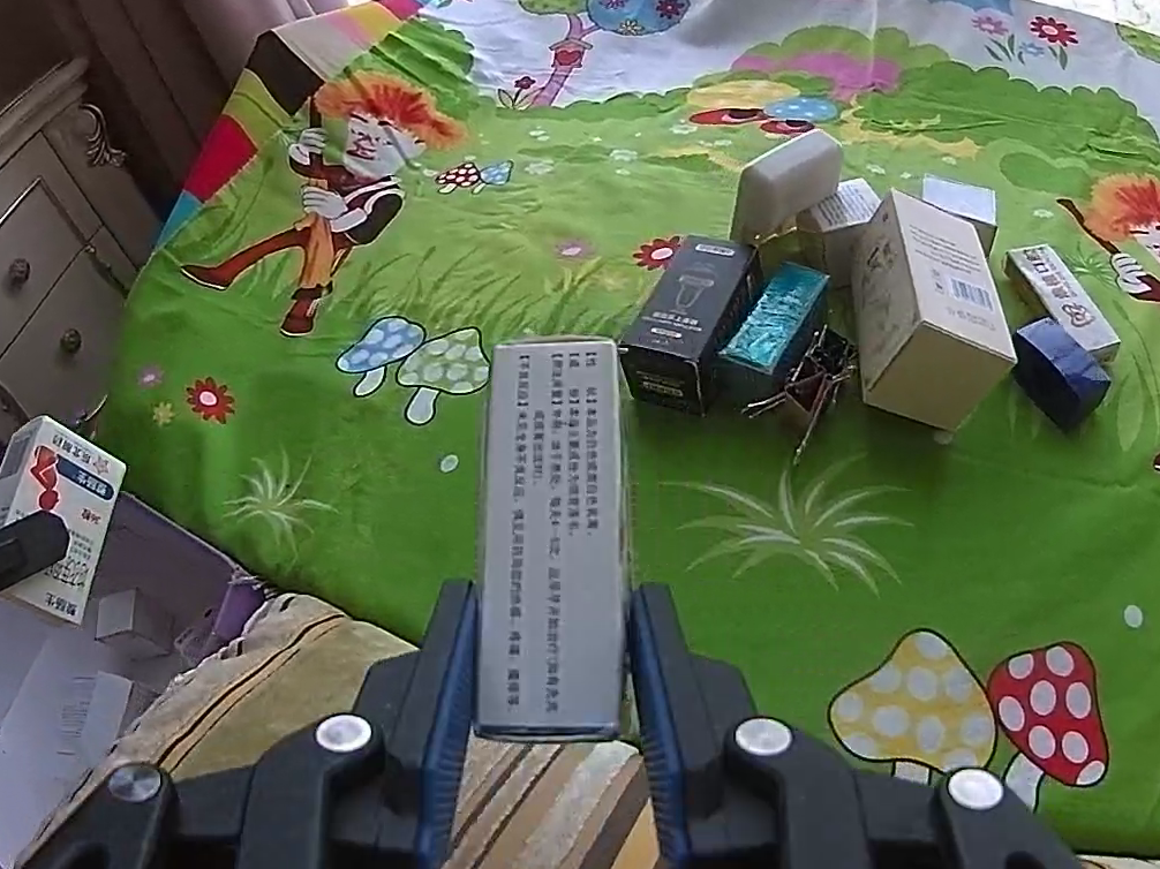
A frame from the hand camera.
Can the hand, opened 0.04 m, get around the silver box? (yes/no)
=> yes
Tell me: the silver box or the white barcode carton located at (934,334), which is nearer the camera?
=> The silver box is closest.
